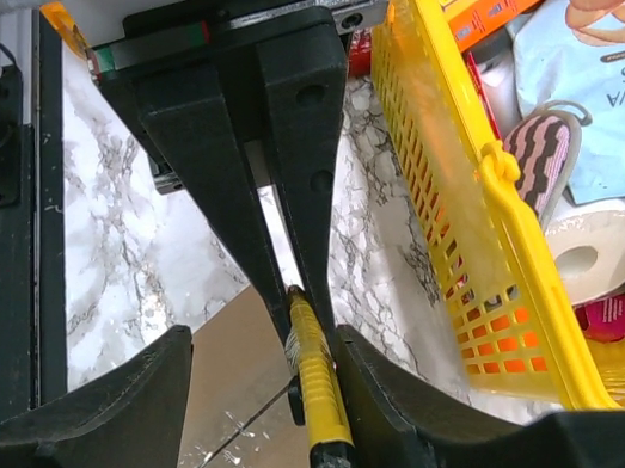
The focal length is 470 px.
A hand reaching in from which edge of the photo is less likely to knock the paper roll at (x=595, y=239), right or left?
left
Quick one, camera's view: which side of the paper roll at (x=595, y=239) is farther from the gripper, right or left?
right
